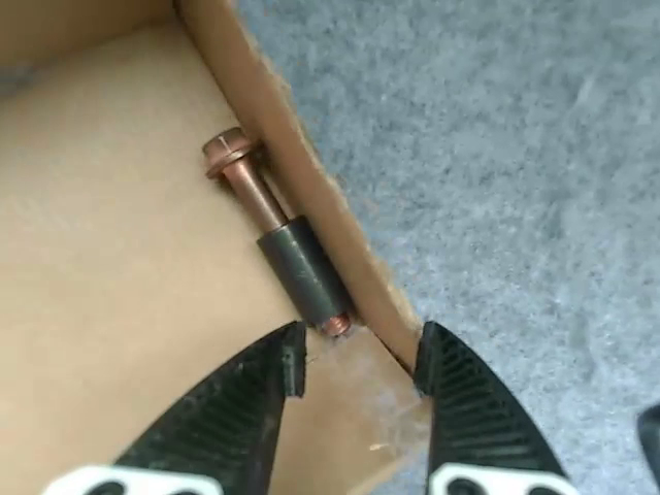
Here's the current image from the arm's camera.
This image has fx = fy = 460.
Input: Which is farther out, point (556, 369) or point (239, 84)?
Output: point (556, 369)
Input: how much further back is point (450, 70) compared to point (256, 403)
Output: 5.4 cm
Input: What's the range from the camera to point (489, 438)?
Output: 8.6 cm
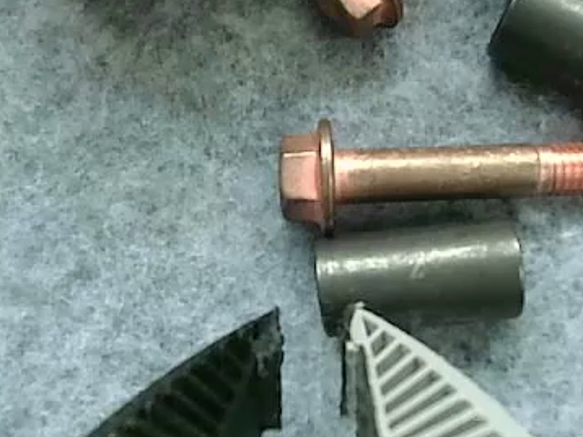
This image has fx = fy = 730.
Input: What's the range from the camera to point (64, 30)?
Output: 15.1 cm
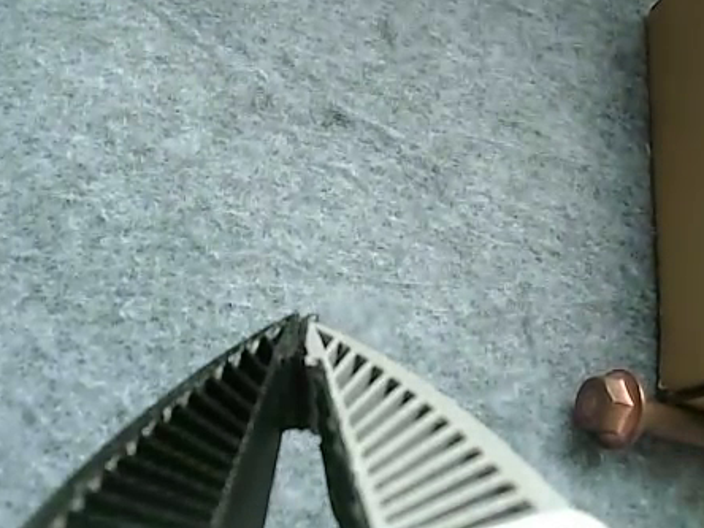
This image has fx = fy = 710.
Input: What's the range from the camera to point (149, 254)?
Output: 17.7 cm
